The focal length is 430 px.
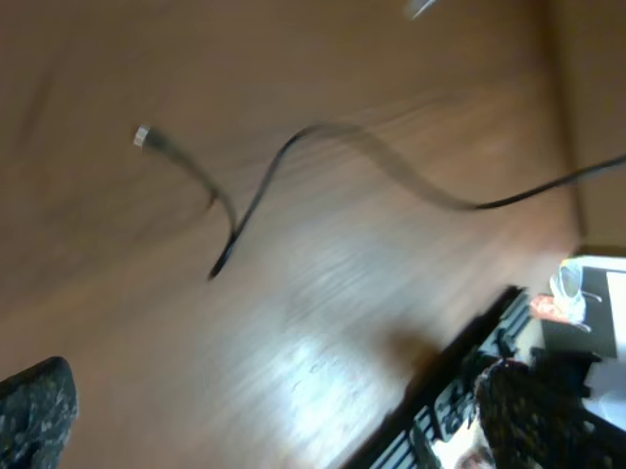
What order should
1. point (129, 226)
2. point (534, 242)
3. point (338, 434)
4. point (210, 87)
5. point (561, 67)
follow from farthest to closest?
point (561, 67)
point (534, 242)
point (338, 434)
point (210, 87)
point (129, 226)

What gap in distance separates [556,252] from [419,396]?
0.474 meters

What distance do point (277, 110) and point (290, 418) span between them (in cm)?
29.5

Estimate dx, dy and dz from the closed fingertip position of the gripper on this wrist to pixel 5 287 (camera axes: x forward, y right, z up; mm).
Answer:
(159, -187, 1)

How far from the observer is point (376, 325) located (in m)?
0.489

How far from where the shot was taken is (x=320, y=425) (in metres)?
0.434

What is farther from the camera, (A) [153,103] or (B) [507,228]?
(B) [507,228]

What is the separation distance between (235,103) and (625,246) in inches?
35.39

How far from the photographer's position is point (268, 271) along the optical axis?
38.8cm

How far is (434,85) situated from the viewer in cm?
56.1

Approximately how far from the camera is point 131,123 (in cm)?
30.5

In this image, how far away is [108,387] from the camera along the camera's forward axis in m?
0.295

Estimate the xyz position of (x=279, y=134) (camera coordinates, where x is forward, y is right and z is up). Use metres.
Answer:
(0.395, -0.032, 0.093)

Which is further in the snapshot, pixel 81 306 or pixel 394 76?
pixel 394 76

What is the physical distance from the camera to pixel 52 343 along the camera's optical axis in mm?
271

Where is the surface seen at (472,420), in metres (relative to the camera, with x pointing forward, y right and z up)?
(0.596, 0.219, -0.257)

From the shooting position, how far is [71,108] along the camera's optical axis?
0.911 ft

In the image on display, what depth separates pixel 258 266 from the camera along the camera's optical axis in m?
0.381

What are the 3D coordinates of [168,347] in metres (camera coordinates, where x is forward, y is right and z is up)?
(0.325, -0.113, -0.088)

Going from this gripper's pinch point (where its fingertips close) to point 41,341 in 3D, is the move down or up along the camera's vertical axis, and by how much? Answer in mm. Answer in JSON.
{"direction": "down", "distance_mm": 37}

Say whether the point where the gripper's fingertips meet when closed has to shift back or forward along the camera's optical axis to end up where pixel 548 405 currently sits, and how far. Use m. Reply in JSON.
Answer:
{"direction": "back", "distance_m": 0.017}

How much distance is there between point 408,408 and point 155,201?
1.307 ft

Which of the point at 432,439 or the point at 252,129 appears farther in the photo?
the point at 432,439

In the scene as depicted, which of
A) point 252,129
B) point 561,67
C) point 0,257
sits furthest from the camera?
point 561,67

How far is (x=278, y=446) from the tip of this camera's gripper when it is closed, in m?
0.347

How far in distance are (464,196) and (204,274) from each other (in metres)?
0.415

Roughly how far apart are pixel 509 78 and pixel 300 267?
51.9cm
